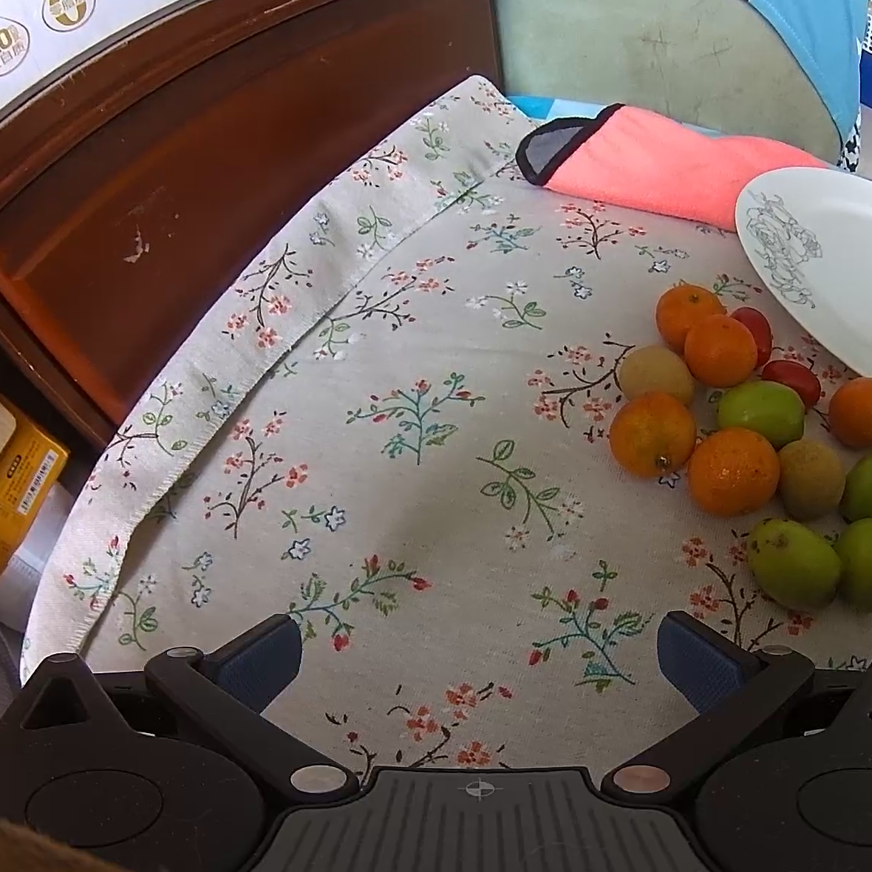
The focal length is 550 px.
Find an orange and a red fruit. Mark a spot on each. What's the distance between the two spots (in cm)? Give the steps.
Orange: at (651, 433), depth: about 18.4 cm
Red fruit: at (791, 373), depth: about 20.1 cm
Offset in the image plane: about 7.6 cm
Depth offset = 20.1 - 18.4 = 1.7 cm
Straight-line distance = sqrt(offset in the image plane^2 + depth offset^2) = sqrt(7.6^2 + 1.7^2) = 7.8 cm
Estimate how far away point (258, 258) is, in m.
0.26
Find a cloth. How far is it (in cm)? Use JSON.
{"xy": [392, 466], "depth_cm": 21.9}
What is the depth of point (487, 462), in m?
0.21
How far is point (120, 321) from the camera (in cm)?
22.1
